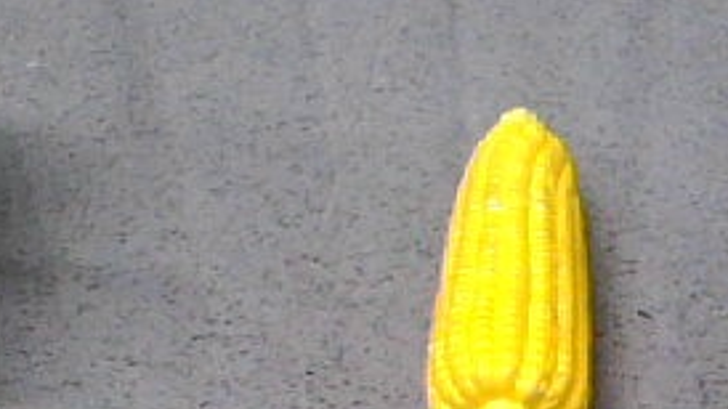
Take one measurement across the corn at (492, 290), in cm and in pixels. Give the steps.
Actual size ≈ 5.0 cm
Opposite edges: (439, 290), (591, 290)
Size in the image = 591 − 439 = 152 px
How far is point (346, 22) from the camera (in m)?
0.626
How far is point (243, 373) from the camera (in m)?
0.437
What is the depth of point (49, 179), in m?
0.527
